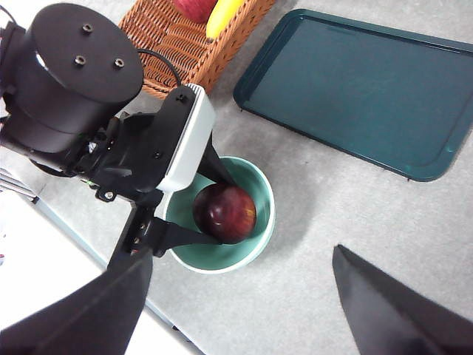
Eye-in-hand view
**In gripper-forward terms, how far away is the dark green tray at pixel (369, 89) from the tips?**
Roughly 28.5 cm

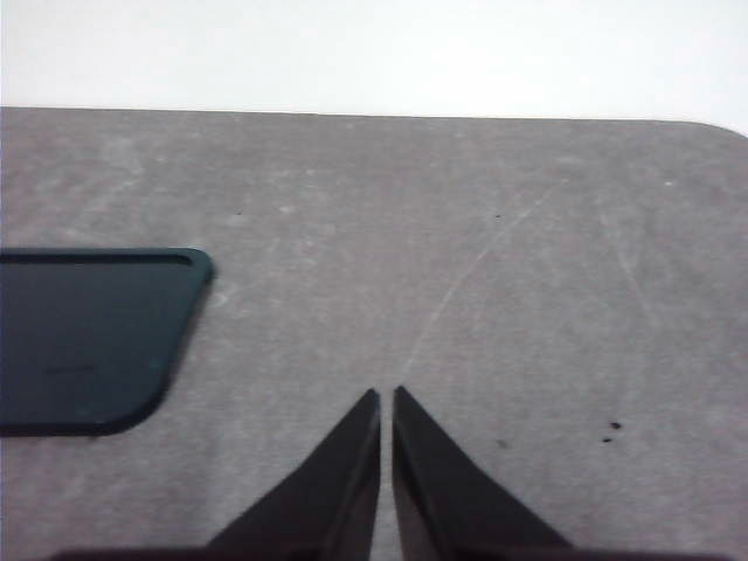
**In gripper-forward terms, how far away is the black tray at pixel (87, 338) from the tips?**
Roughly 16.8 cm

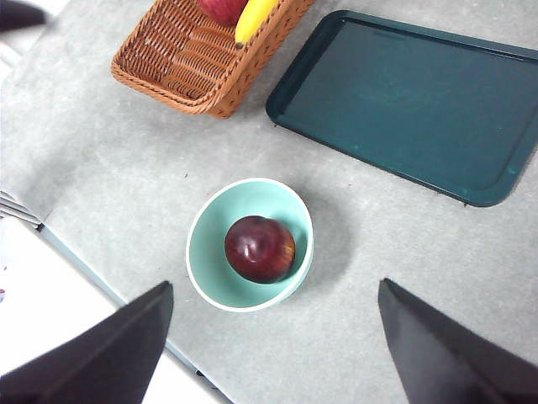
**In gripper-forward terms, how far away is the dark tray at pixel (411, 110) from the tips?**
Roughly 28.2 cm

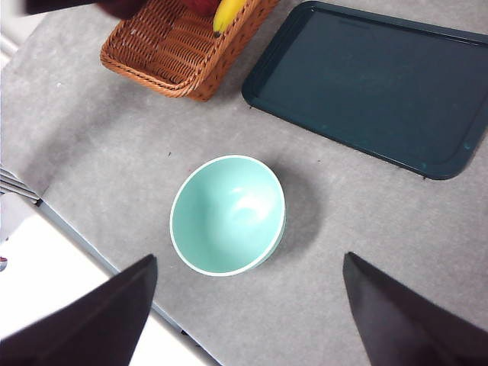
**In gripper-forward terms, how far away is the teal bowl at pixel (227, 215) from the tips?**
Roughly 24.1 cm

